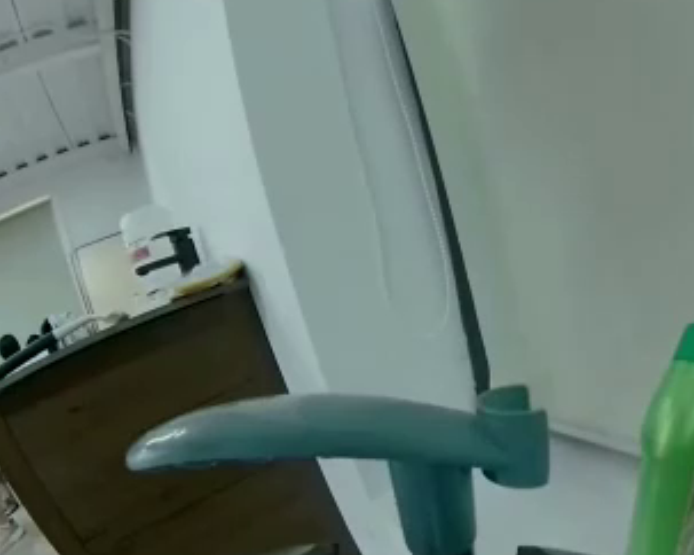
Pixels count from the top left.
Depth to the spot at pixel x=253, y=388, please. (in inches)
Around 22.8 in.

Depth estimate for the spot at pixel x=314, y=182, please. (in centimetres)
About 39.7 cm.

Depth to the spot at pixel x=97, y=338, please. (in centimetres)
46.8 cm.

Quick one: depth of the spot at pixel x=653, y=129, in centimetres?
It's roughly 20.4 cm from the lens.

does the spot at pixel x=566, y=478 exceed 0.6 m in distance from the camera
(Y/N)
N

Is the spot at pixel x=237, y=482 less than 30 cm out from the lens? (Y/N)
N

